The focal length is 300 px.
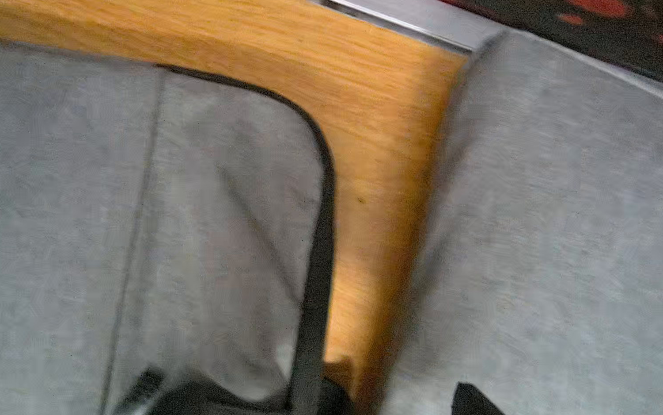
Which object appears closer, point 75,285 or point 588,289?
point 75,285

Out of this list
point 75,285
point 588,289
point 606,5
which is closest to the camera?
point 75,285

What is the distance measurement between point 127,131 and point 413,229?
13.0 cm

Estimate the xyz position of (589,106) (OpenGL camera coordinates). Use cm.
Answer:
(11.0, 4.0, -13.6)

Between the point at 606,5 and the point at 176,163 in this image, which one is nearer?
the point at 176,163

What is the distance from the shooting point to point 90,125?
0.353ft

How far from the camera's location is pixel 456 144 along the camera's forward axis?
5.41 inches

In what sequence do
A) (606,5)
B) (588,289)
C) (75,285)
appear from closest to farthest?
(75,285) < (588,289) < (606,5)

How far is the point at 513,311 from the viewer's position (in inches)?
4.53

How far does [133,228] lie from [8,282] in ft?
0.14

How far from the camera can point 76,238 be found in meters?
0.10

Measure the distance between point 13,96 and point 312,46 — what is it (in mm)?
127

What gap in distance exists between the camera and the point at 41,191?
0.10 m

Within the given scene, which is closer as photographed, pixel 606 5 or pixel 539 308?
pixel 539 308

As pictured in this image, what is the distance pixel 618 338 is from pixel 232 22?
215mm

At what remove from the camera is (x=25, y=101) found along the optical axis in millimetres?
105

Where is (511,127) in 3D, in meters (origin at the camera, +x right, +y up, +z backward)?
(0.075, 0.031, -0.132)

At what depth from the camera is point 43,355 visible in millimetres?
92

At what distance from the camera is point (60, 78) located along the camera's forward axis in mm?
109

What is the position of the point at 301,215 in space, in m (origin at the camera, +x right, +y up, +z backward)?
(-0.013, -0.003, -0.122)

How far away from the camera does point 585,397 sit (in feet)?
0.37

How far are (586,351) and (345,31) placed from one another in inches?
6.76

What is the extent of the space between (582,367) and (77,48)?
0.834 ft
